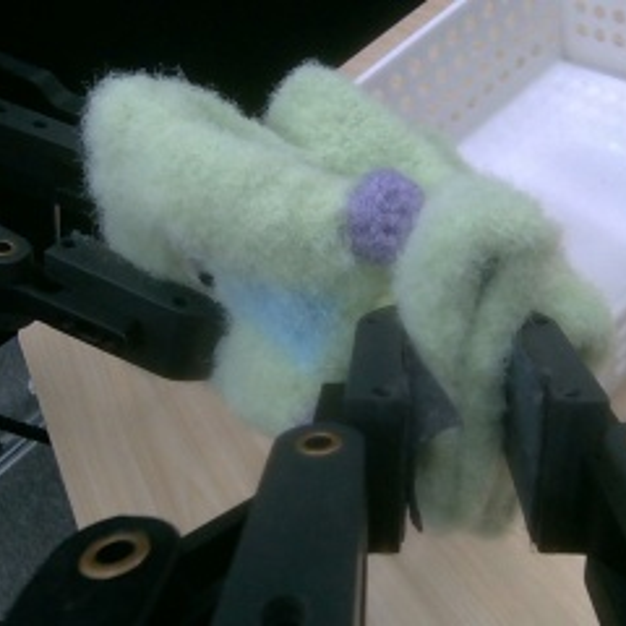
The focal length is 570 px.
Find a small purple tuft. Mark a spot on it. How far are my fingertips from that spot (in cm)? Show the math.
Where the fingertips would meet: at (442, 345), depth ~ 11.2 cm
Small purple tuft: at (387, 212), depth ~ 8.3 cm
Ahead = object depth - fingertip depth = 8.3 - 11.2 = -2.9 cm
Right of the fingertips ~ -1.0 cm
Down from the fingertips ~ -2.1 cm
Total distance = sqrt(ahead**2 + right**2 + down**2) = sqrt((-2.9)**2 + (-1.0)**2 + (-2.1)**2) = 3.7 cm
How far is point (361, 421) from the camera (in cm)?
6.9
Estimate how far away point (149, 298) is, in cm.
11.9
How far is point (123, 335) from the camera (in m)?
0.124
